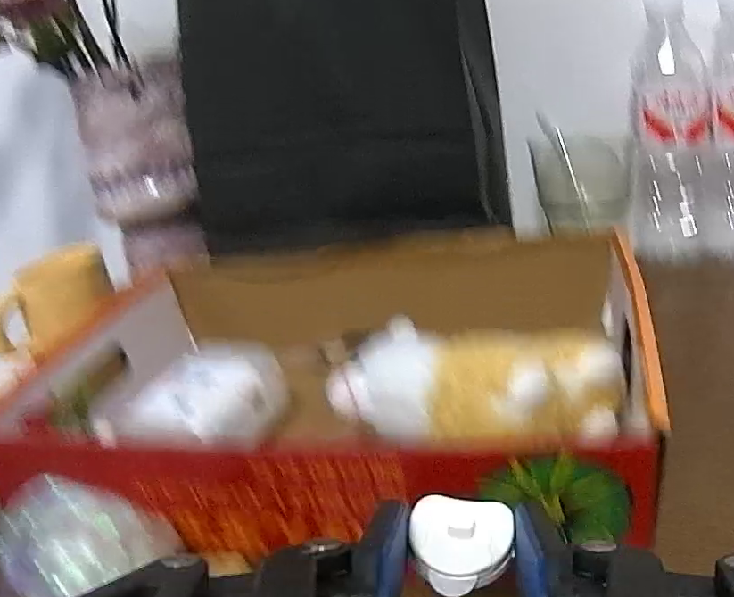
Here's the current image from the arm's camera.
Along the camera's viewing axis, the surface at (400, 97) is 48.4 centimetres out.
Seen from the camera, the surface at (215, 99) lies at a depth of 54.5 centimetres.
distance from the surface at (213, 520) to the surface at (400, 97) is roughly 34.1 centimetres
The estimated depth of the surface at (362, 339) from the camera is 47.0 centimetres.
In camera coordinates, the surface at (190, 63) has a depth of 54.2 centimetres.
